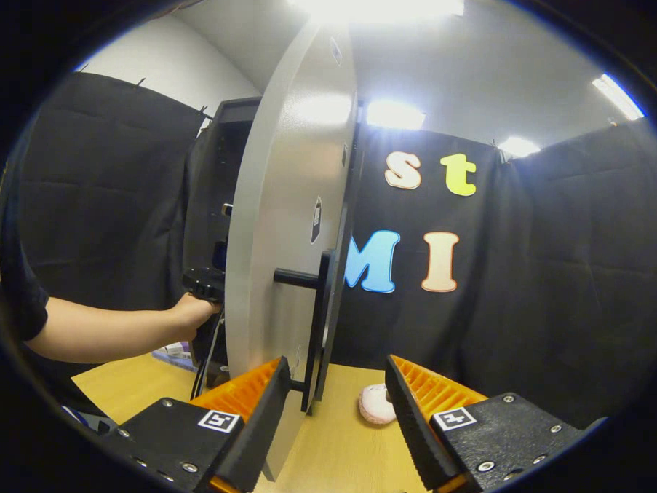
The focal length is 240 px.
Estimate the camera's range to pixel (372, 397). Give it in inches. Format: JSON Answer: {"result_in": 20.3}
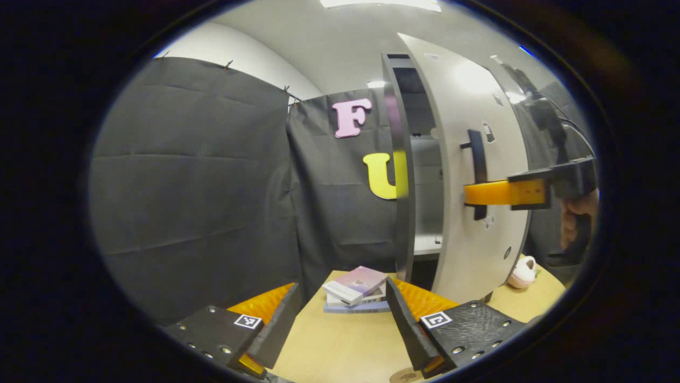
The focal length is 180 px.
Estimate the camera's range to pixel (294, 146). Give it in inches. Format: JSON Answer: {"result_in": 45.3}
